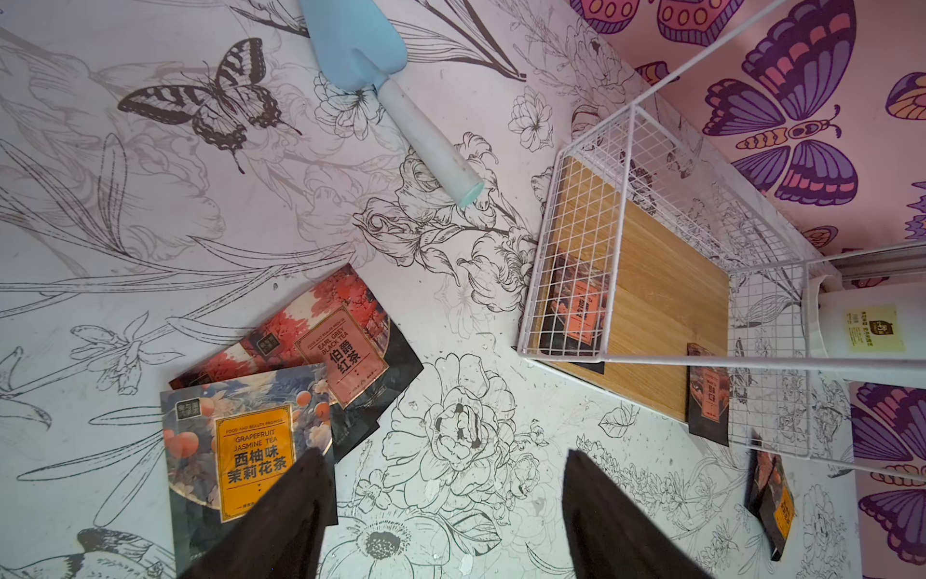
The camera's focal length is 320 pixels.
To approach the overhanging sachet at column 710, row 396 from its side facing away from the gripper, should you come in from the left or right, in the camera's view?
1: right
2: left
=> 1
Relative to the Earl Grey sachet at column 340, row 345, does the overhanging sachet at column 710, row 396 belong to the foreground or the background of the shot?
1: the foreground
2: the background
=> 2
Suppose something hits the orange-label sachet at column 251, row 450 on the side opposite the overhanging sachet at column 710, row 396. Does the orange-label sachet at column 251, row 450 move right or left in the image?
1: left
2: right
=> 2
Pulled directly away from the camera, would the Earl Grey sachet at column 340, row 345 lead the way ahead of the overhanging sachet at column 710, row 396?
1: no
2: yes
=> 1
